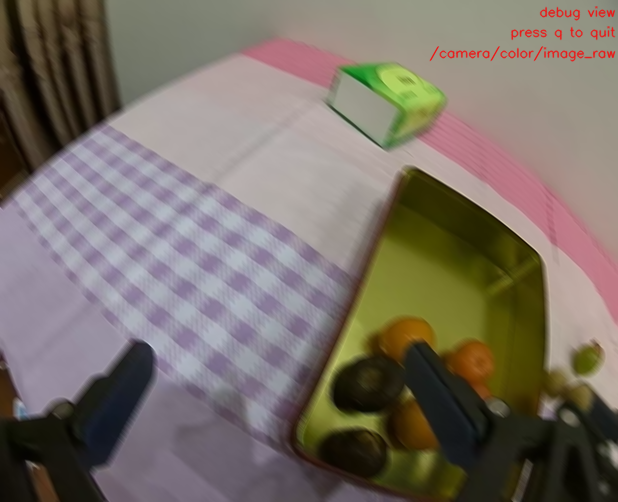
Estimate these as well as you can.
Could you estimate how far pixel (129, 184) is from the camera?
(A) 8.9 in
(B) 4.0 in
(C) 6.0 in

(A) 8.9 in

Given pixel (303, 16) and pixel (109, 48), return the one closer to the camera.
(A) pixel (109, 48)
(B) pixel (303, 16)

(B) pixel (303, 16)

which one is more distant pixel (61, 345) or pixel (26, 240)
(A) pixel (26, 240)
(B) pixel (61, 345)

(A) pixel (26, 240)

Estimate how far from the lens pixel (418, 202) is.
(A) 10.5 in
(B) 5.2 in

(A) 10.5 in

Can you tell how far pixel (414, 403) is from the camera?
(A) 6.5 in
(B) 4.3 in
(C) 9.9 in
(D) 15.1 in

(A) 6.5 in

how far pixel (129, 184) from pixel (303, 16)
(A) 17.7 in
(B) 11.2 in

(A) 17.7 in

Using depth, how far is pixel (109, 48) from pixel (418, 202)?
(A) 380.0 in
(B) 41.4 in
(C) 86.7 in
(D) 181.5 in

(B) 41.4 in

